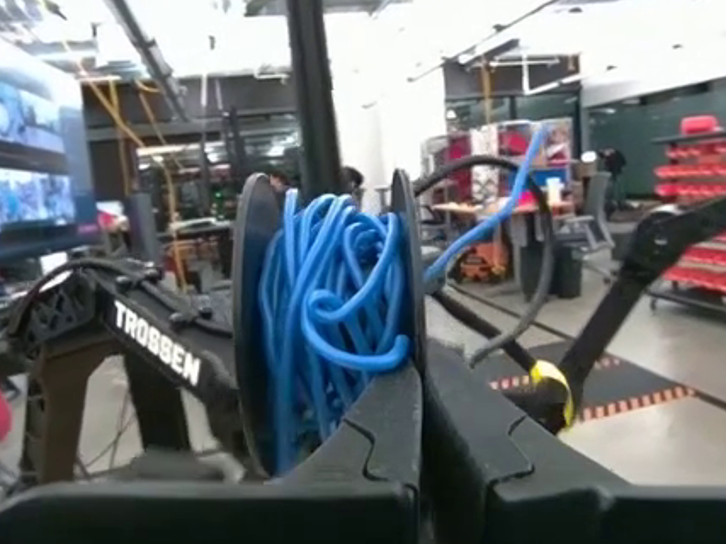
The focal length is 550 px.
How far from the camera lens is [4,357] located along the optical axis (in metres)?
0.91

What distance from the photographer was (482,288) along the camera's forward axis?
493.9 cm

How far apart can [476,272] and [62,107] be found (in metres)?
4.22

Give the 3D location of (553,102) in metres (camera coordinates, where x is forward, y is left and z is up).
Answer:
(5.495, -1.908, 1.692)

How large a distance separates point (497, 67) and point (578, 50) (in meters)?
0.79

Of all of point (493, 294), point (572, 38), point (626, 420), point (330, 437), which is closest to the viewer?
point (330, 437)

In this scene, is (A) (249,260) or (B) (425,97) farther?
(B) (425,97)

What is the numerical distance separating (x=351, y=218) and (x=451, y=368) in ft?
0.17

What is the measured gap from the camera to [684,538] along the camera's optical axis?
0.03 meters

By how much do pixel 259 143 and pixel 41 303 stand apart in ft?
15.86

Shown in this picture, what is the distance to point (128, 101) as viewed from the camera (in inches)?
197.56

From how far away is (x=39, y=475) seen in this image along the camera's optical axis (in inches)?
20.09

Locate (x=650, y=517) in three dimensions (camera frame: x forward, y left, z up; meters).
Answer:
(0.034, -0.018, -0.015)

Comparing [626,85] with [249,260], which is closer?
[249,260]

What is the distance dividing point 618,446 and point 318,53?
2219mm

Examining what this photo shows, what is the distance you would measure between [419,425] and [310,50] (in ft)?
1.90

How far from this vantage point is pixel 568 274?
14.572 ft

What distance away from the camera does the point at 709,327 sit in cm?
346.0

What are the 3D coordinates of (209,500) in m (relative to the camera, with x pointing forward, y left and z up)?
(0.034, 0.010, -0.014)

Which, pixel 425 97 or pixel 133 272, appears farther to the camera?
pixel 425 97

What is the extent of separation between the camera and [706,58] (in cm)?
501.5

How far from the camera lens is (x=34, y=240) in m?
1.08

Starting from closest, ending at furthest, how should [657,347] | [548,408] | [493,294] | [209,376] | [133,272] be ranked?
[209,376] < [133,272] < [548,408] < [657,347] < [493,294]
